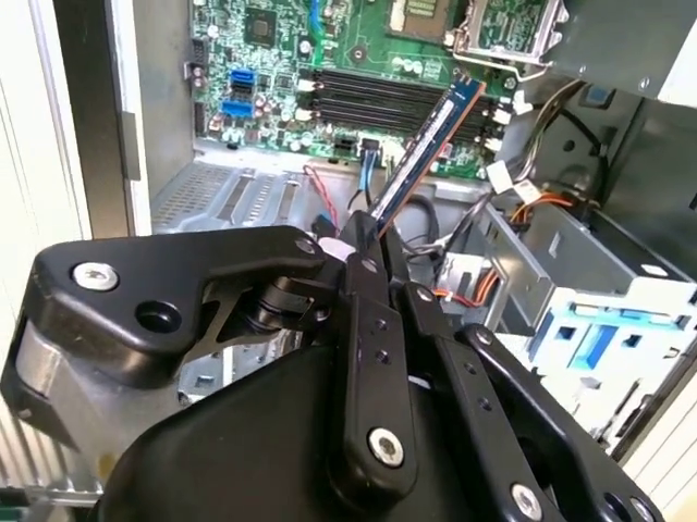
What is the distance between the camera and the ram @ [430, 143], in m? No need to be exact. 0.14m
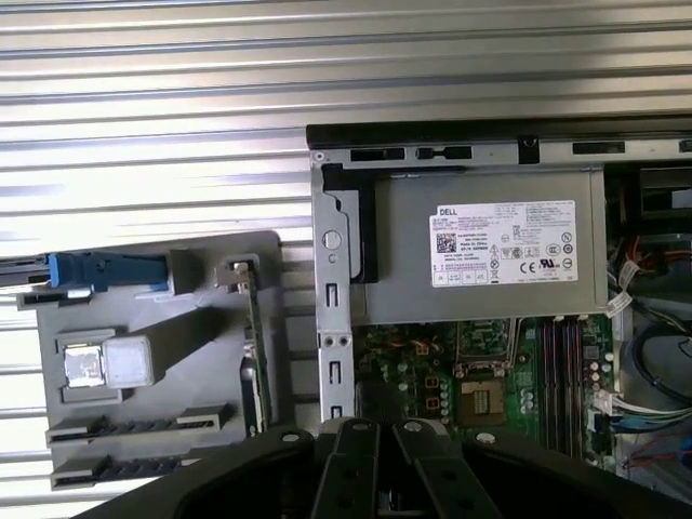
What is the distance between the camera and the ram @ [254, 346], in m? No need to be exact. 0.30m
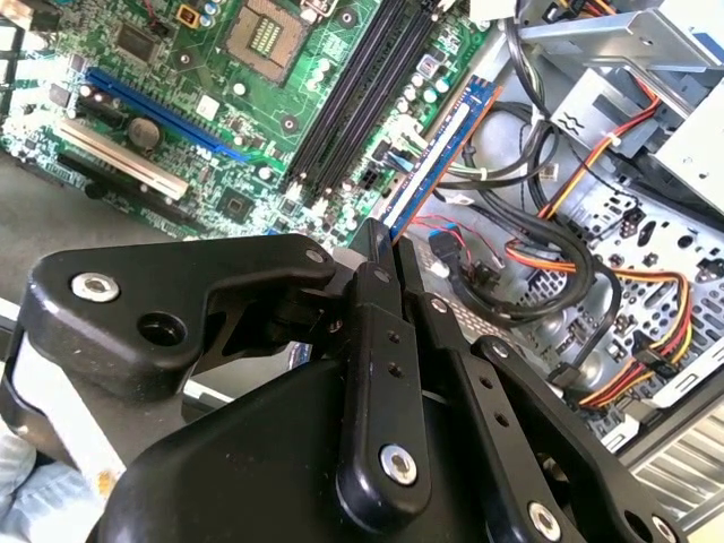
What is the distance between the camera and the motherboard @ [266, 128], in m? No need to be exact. 0.30m
